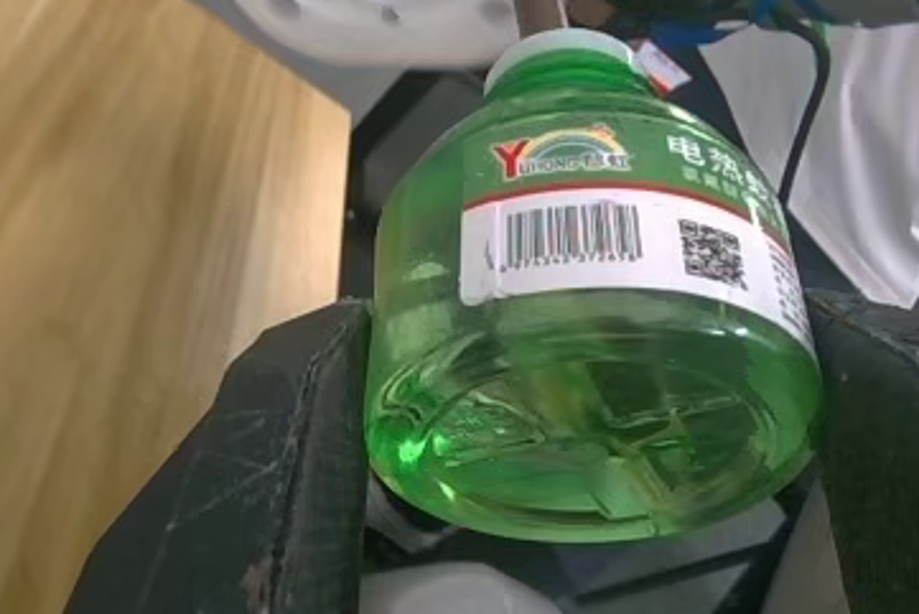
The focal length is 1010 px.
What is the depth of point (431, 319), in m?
0.087
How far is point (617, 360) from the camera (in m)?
0.084
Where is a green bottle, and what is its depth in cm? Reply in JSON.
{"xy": [591, 360], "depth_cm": 8.4}
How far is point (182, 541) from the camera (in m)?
0.063
